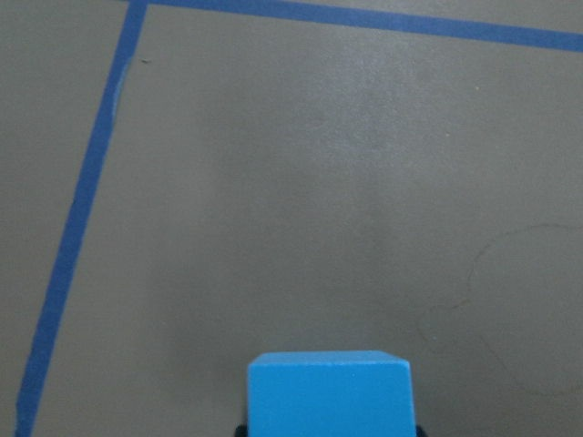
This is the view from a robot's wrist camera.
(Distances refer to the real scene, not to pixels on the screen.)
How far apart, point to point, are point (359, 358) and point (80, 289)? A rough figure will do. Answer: 12 cm.
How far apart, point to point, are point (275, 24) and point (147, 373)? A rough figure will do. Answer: 17 cm.
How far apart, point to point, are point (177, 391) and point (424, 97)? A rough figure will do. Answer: 17 cm.
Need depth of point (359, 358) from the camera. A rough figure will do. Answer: 14 cm.
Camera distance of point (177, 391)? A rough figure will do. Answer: 17 cm.
